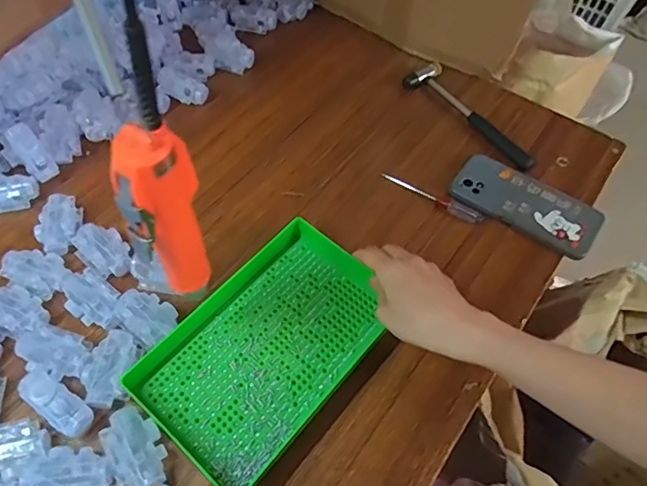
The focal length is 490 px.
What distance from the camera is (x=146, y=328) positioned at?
46.4 centimetres

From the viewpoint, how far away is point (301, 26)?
778mm

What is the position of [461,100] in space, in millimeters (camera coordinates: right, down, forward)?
(183, -191, 681)

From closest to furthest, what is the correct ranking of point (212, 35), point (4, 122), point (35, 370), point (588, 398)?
1. point (588, 398)
2. point (35, 370)
3. point (4, 122)
4. point (212, 35)

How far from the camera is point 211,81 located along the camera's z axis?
693 mm

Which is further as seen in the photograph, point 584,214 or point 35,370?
point 584,214

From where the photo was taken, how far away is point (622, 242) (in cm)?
167.5

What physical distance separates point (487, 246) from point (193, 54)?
1.520 feet

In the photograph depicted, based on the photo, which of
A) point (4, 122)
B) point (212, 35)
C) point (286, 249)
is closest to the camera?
point (286, 249)

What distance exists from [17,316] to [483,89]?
2.117 ft

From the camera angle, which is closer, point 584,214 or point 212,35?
point 584,214

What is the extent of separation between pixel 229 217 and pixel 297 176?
0.108 m

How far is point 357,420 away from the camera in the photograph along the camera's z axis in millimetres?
456

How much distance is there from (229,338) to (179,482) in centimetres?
13.2

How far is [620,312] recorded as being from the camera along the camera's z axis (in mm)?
699

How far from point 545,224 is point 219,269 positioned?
1.210ft

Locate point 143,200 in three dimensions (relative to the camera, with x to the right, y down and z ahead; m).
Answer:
(-0.104, -0.025, 0.279)

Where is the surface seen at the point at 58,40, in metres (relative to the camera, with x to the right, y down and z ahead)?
(-0.345, -0.264, 0.618)

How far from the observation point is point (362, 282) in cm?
51.8

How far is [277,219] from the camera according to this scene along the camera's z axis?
573mm

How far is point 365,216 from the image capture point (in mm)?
594

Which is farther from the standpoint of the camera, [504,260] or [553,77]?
[553,77]

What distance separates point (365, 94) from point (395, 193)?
18.2cm
